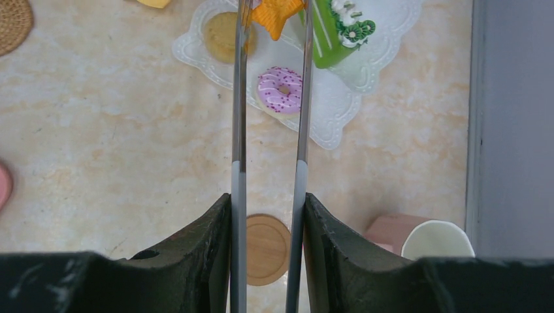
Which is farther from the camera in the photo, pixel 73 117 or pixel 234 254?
pixel 73 117

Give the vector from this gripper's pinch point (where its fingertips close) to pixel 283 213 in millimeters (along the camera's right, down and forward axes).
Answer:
(13, 53, 230)

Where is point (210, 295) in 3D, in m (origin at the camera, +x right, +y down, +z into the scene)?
(-0.019, 0.040, 0.081)

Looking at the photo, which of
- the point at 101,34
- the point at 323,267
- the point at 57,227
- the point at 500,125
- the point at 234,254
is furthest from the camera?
the point at 500,125

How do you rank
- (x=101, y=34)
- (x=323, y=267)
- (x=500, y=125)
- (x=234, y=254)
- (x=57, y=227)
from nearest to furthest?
(x=323, y=267) → (x=234, y=254) → (x=57, y=227) → (x=101, y=34) → (x=500, y=125)

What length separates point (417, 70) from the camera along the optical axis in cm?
42.5

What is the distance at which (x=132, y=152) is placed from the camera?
1.168 feet

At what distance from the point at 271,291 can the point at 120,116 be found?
0.980 feet

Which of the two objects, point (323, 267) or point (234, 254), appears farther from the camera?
point (234, 254)

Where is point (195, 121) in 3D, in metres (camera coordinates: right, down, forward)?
(-0.107, -0.048, 0.370)

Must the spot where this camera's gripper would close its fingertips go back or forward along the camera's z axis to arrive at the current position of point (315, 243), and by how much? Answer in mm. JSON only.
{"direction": "back", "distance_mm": 50}

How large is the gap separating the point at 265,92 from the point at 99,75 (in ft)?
0.703

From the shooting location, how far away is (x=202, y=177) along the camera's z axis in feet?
1.203

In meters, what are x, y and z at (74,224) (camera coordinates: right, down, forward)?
(-0.247, 0.081, 0.340)

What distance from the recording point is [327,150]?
1.295ft

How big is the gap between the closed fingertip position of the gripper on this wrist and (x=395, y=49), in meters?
0.196

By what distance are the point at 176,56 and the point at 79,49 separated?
128 millimetres

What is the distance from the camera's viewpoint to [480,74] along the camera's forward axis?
45.5cm

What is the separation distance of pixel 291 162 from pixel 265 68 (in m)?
0.132

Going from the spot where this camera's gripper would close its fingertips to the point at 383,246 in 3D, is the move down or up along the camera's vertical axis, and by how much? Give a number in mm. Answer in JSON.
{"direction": "down", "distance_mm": 75}

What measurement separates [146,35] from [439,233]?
0.437 meters

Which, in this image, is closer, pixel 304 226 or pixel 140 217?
pixel 304 226

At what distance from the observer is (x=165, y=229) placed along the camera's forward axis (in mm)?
356

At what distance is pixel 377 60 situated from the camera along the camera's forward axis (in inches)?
10.05

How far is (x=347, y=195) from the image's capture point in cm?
39.4

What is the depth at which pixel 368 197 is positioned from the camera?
0.399m

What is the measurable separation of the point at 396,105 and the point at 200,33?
0.961 feet
